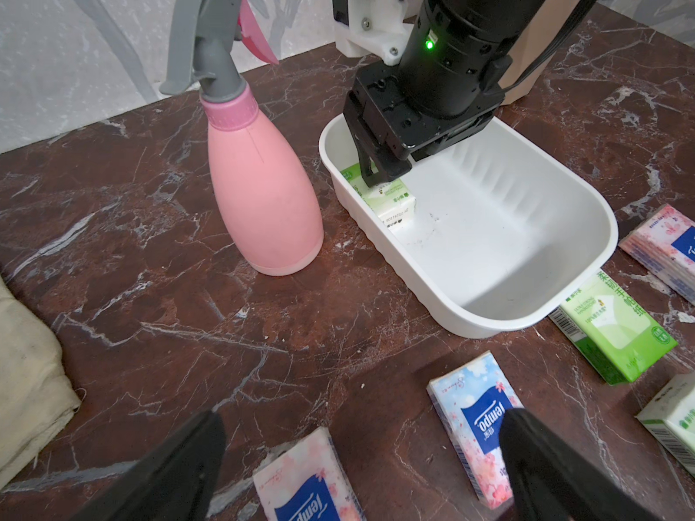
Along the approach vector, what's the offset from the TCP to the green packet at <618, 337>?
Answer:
Approx. 10.6 cm.
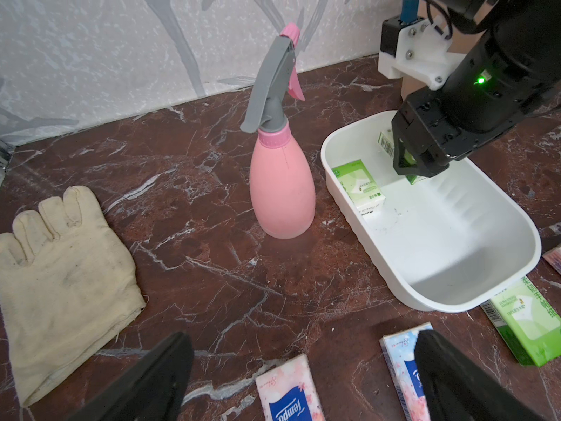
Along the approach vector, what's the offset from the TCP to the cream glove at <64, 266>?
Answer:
Approx. 18.0 cm.
